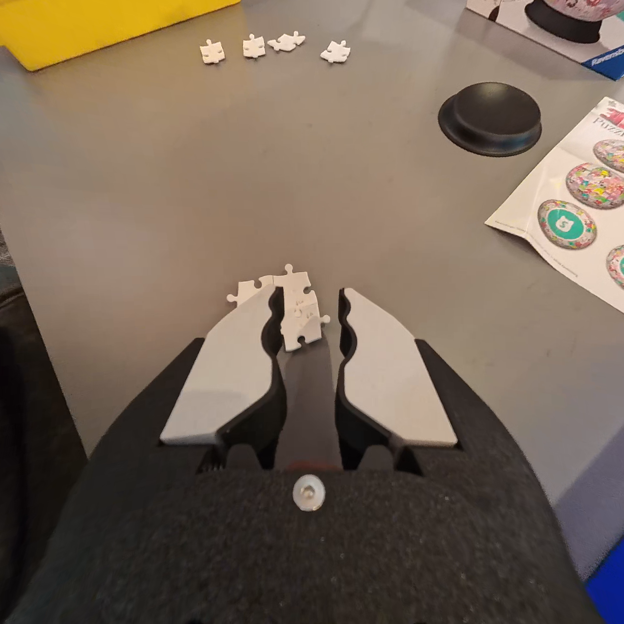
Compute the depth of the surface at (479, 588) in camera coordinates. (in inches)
1.5 in.

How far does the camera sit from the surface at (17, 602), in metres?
0.180 m.

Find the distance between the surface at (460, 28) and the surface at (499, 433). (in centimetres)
44.9 cm.

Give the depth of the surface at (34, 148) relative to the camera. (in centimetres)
25.1 cm.

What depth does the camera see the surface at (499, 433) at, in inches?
2.5 in.

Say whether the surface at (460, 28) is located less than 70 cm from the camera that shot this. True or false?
True.

